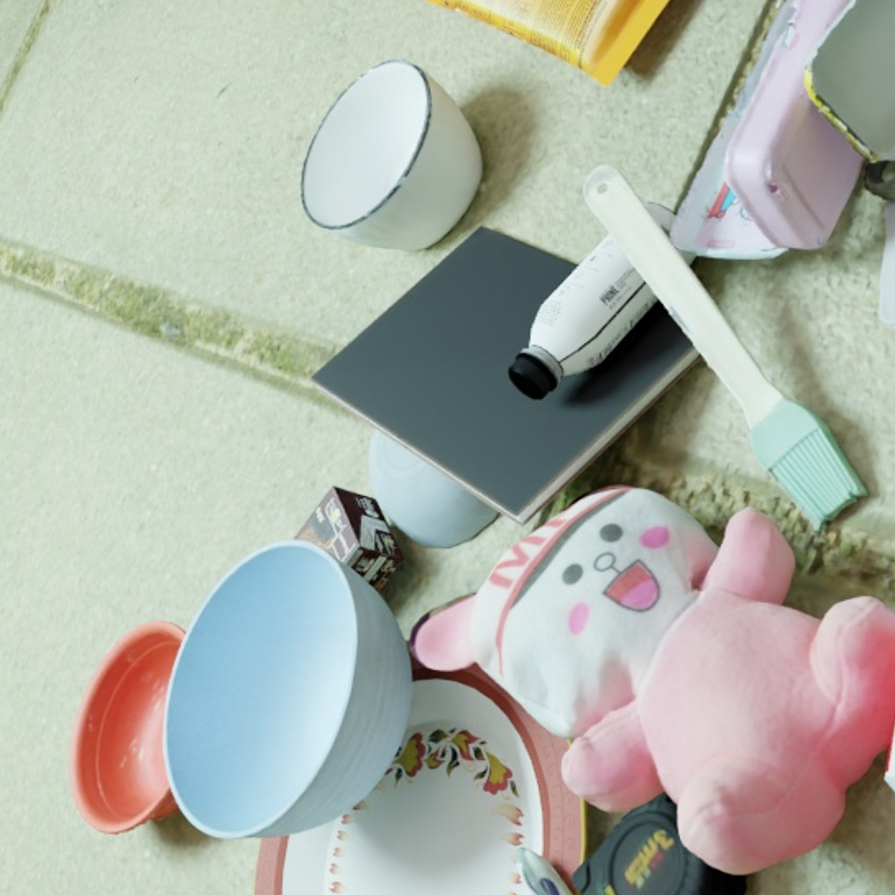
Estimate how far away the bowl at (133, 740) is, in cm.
92.1
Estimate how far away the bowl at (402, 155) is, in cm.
93.2
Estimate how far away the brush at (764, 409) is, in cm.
70.2
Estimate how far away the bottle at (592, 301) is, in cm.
75.2
